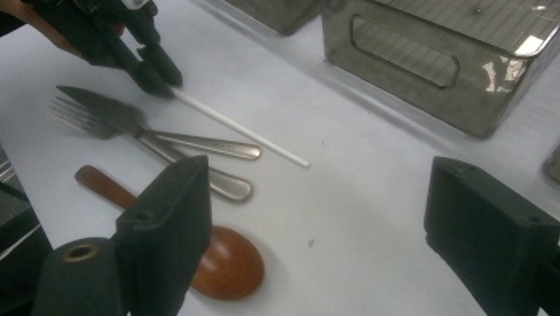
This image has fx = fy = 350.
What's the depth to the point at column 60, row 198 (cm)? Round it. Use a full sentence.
The depth of the point at column 60, row 198 is 28 cm.
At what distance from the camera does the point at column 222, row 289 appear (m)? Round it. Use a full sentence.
The point at column 222, row 289 lies at roughly 0.20 m from the camera.
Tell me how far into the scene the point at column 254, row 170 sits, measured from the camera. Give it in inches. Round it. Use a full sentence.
Along the camera's viewing axis, the point at column 254, row 170 is 10 in out.
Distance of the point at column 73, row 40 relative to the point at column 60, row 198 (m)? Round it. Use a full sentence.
Between the point at column 60, row 198 and the point at column 73, row 40, the distance is 0.12 m.
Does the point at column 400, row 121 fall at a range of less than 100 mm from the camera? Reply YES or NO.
NO
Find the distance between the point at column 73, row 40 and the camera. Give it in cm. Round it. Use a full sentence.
The estimated depth of the point at column 73, row 40 from the camera is 24 cm.
